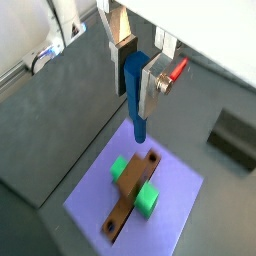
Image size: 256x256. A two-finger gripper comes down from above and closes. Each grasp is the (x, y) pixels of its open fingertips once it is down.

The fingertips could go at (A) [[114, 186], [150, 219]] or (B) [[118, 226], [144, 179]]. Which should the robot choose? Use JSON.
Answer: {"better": "A", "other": "finger_hits_object"}

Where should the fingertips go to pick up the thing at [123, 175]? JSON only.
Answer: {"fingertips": [[116, 201], [151, 168]]}

